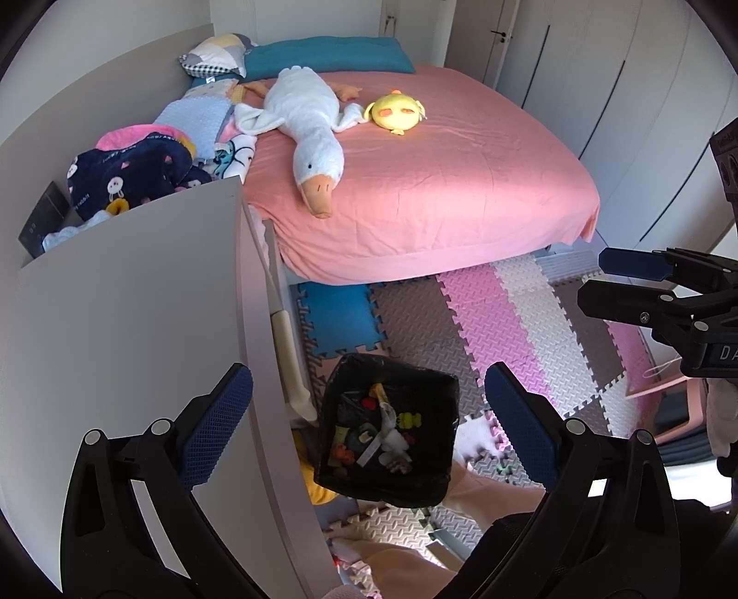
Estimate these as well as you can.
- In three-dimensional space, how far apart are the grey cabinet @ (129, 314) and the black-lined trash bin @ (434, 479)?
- 0.709 m or so.
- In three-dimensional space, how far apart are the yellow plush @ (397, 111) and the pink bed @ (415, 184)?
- 0.345 m or so.
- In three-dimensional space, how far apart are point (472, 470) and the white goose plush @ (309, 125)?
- 1.201 m or so.
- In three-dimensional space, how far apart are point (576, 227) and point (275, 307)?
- 1.385 m or so.
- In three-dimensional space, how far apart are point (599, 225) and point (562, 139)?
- 0.730 m or so.
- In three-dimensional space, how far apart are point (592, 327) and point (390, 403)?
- 1.060 m or so.
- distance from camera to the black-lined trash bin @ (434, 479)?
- The camera is 0.588 m from the black-lined trash bin @ (434, 479).
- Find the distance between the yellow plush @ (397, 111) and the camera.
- Roughly 0.866 m.
